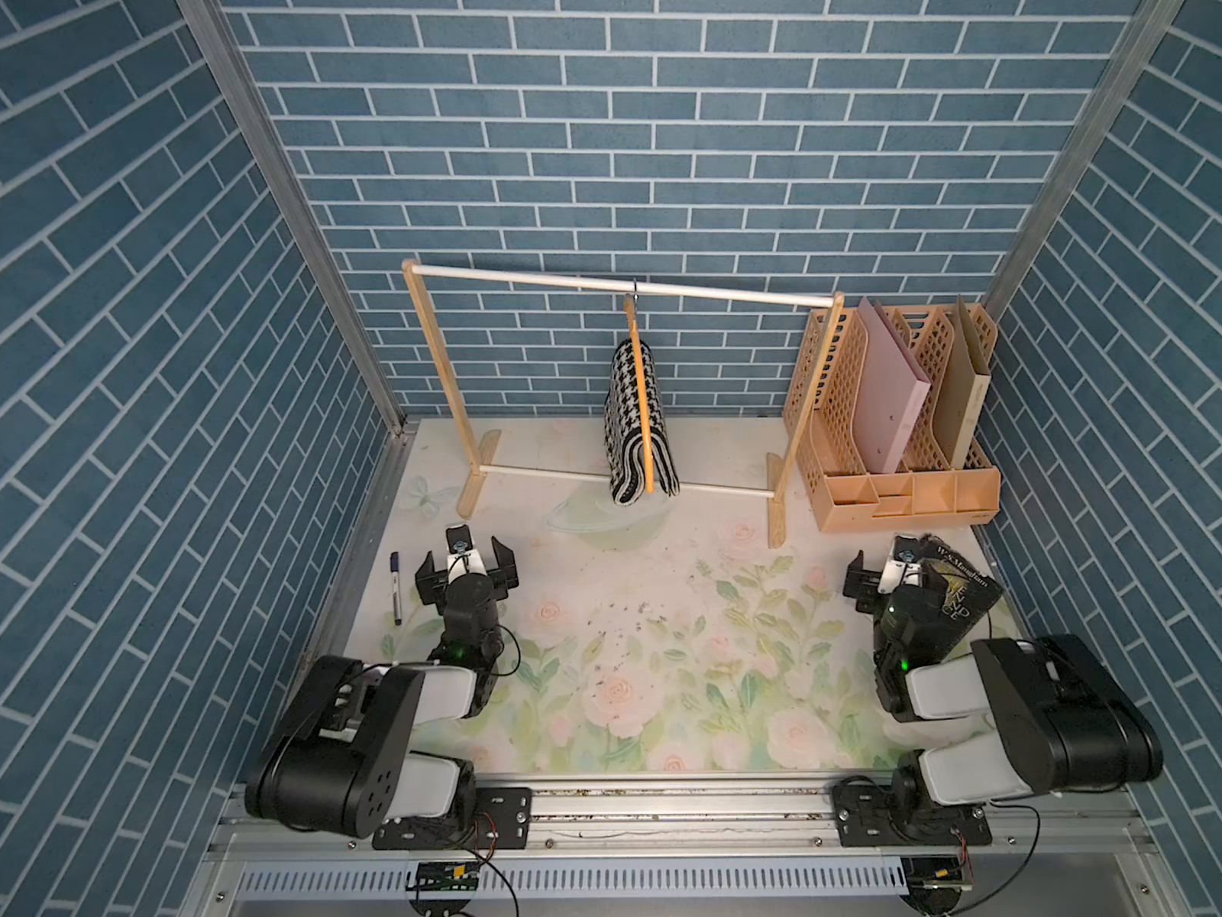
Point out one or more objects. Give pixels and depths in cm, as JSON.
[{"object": "pink folder", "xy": [893, 387], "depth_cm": 89.0}, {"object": "tan folder", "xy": [967, 377], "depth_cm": 90.1}]
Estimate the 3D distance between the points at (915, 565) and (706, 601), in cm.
33.9
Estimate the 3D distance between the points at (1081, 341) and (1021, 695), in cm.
64.4
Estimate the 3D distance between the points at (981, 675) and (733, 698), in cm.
41.7
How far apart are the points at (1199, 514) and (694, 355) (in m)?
0.786
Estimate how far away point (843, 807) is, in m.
0.757
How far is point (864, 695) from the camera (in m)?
0.866
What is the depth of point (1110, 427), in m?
0.795
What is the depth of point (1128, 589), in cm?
76.8
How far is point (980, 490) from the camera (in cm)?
107.0
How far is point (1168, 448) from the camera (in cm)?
70.7
